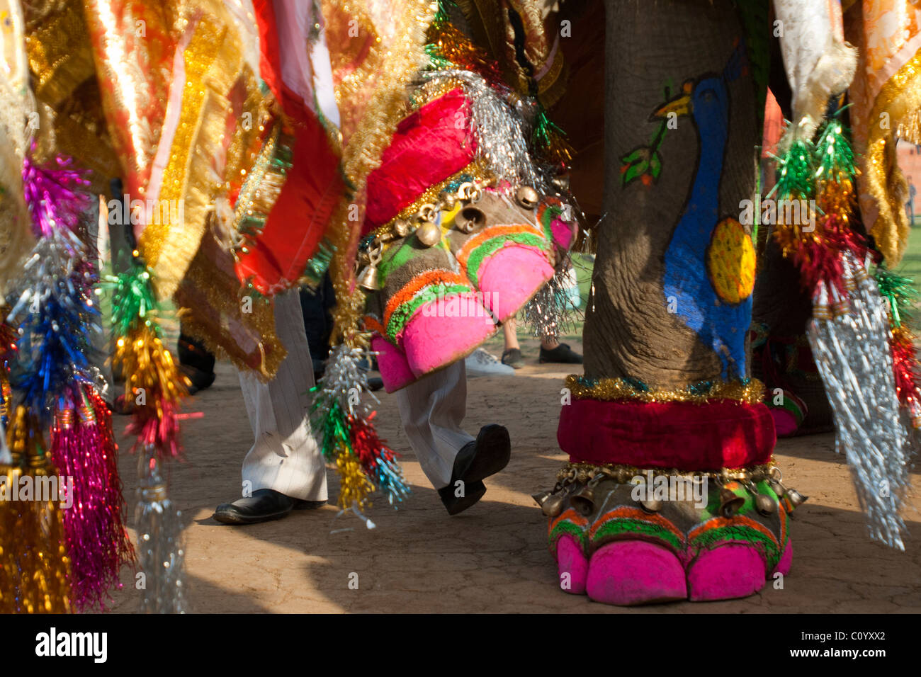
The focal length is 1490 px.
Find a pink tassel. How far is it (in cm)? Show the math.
Pixel: (91, 498)
Edges: (82, 387), (100, 610)
Size in pixels = √((100 - 82)² + (610 - 387)²) = 224 px
Actual size ≈ 30.7 cm
Distance = focal length · actual size / size in pixels = 1490 · 30.7 / 224 = 204.2 cm
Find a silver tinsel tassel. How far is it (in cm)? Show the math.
Pixel: (863, 396)
Edges: (844, 255), (890, 545)
Size in pixels = √((890 - 844)² + (545 - 255)²) = 294 px
Actual size ≈ 44.0 cm
Distance = focal length · actual size / size in pixels = 1490 · 44.0 / 294 = 223.0 cm
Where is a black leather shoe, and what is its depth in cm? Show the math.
Pixel: (261, 508)
Edges: (214, 514), (325, 501)
Size in pixels = √((325 - 214)² + (514 - 501)²) = 112 px
Actual size ≈ 23.9 cm
Distance = focal length · actual size / size in pixels = 1490 · 23.9 / 112 = 318.0 cm
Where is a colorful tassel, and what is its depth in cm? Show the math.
Pixel: (848, 322)
Edges: (808, 141), (896, 547)
Size in pixels = √((896 - 808)² + (547 - 141)²) = 415 px
Actual size ≈ 62.1 cm
Distance = focal length · actual size / size in pixels = 1490 · 62.1 / 415 = 223.0 cm
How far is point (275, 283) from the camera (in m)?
2.188
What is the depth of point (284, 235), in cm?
219.2
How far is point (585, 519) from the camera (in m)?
2.528
